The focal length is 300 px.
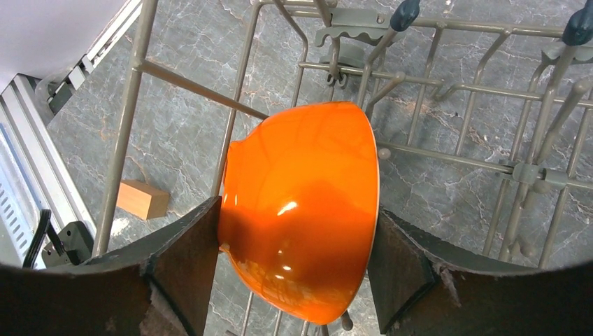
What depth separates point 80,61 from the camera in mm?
380

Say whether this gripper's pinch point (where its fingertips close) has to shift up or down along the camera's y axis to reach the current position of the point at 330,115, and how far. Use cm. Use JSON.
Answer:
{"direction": "up", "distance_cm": 4.1}

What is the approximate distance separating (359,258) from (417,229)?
24mm

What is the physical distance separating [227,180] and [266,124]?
1.26 inches

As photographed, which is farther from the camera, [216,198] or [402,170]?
[402,170]

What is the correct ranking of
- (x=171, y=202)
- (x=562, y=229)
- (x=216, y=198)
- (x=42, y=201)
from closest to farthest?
(x=216, y=198)
(x=562, y=229)
(x=171, y=202)
(x=42, y=201)

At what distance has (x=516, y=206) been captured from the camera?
17.9 centimetres

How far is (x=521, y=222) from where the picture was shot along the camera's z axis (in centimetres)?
20.5

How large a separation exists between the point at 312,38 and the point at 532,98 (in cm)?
16.6

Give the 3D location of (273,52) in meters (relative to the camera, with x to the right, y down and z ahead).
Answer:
(-0.019, -0.104, 0.269)

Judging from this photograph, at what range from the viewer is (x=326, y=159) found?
121mm

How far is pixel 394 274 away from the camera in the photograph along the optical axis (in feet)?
0.33

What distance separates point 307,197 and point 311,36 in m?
0.19

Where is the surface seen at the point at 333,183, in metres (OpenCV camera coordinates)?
(0.015, 0.005, 0.116)

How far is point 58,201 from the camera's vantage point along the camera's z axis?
35.7 centimetres

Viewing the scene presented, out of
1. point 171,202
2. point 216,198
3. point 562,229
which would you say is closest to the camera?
point 216,198

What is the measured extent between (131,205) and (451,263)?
293mm

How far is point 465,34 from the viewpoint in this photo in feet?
0.72

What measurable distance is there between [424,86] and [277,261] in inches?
7.07

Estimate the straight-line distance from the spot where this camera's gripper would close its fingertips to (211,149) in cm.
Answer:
16.4

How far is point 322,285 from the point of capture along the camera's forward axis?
113 millimetres

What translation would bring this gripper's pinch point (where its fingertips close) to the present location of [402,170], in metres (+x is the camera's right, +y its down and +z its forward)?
(0.084, -0.016, 0.082)

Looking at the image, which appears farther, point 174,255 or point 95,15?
point 95,15

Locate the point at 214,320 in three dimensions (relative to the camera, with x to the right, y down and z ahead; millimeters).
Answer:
(-76, 144, 285)

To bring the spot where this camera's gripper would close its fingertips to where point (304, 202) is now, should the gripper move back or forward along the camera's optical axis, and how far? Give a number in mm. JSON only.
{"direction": "back", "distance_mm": 35}

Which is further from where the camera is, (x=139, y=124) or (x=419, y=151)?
(x=139, y=124)

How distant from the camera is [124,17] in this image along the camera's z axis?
35.4 cm
